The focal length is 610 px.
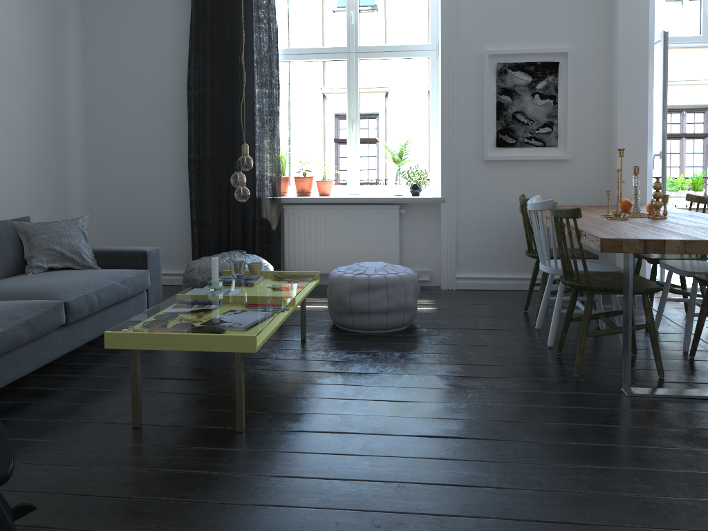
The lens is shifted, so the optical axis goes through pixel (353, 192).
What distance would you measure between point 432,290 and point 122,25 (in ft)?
11.5

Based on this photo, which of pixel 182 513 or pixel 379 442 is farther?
pixel 379 442

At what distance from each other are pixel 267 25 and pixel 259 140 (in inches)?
37.3

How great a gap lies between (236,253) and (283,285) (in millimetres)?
5712

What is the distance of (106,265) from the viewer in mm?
4064

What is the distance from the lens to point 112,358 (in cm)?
330

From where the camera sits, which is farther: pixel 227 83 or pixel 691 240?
pixel 227 83

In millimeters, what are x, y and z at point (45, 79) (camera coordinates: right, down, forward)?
(-2445, -901, 4821)

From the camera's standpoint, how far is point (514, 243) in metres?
5.01

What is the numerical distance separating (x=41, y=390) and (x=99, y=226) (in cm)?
277

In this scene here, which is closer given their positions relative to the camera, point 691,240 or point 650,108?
point 691,240

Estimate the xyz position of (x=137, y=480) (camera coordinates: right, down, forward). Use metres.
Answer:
(-0.71, 0.95, 2.01)

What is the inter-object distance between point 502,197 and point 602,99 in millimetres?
1108

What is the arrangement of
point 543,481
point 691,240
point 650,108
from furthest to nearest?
point 650,108 > point 691,240 > point 543,481

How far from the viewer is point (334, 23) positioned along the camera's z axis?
5.59 metres

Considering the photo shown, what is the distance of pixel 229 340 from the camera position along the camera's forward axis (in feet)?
7.51

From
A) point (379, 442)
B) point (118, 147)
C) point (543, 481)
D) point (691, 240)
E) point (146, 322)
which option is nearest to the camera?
point (543, 481)

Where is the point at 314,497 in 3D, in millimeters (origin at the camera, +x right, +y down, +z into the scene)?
(-122, 949, 1897)

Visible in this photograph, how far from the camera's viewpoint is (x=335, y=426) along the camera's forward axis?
7.91 ft

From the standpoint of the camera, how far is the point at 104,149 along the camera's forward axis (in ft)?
17.7

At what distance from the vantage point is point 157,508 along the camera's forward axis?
184 cm

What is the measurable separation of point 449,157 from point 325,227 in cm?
119

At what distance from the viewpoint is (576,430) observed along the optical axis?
2.36 metres
